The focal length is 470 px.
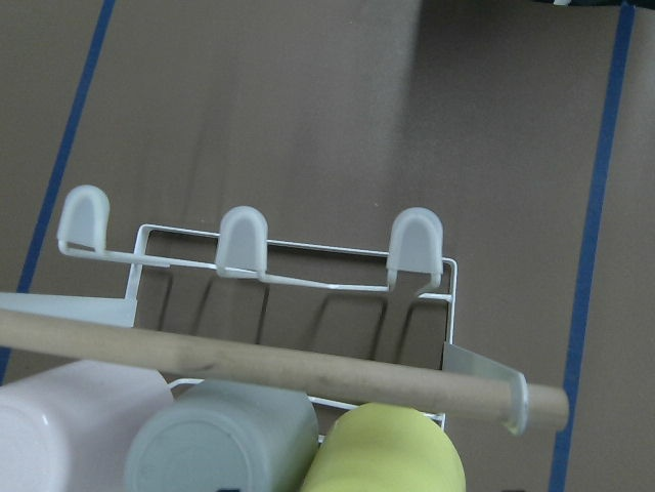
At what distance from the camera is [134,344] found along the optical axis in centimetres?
16.8

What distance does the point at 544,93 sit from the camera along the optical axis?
346mm

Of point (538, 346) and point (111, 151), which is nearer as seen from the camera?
point (538, 346)

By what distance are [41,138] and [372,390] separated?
353mm

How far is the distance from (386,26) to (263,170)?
0.147m

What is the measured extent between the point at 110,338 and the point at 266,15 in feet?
0.982

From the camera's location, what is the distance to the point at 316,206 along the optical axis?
34.9 centimetres

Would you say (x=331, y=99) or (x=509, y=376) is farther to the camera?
(x=331, y=99)

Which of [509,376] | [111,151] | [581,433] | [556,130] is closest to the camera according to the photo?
[509,376]

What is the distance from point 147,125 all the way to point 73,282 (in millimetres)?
132

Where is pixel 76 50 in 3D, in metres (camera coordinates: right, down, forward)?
(-0.207, -0.158, 0.386)

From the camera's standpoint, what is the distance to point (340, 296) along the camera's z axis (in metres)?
0.337

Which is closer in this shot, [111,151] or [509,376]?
[509,376]

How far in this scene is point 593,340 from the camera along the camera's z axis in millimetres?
318

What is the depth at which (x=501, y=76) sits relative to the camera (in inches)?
13.80

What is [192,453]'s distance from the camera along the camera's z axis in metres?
0.177

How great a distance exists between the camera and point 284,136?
0.359 meters

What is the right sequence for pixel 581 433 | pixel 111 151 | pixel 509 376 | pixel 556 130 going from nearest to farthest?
pixel 509 376 < pixel 581 433 < pixel 556 130 < pixel 111 151

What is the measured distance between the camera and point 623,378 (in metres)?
0.313

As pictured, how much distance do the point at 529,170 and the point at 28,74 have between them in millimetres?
403

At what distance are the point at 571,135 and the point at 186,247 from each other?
0.955ft

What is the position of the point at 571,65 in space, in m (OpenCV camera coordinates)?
(0.179, -0.132, 0.348)

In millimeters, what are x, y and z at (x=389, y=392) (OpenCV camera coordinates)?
(20, 49, 159)
